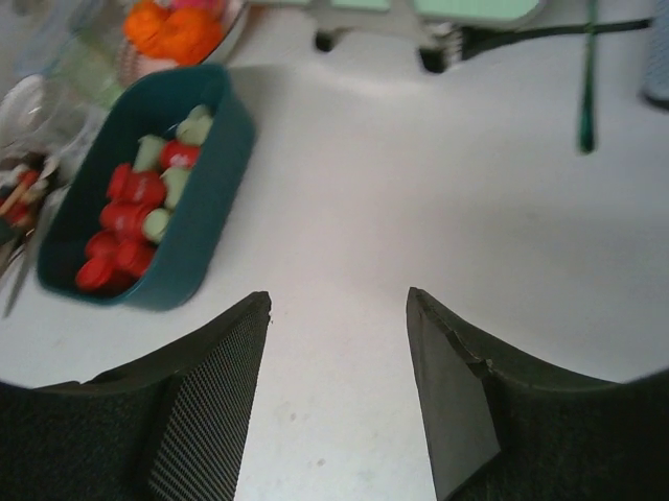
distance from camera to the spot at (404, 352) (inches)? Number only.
10.7

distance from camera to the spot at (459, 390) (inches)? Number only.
3.4

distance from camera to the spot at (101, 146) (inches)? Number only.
16.6

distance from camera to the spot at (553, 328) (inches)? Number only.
9.5

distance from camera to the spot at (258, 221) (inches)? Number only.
14.6

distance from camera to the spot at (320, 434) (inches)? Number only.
10.8

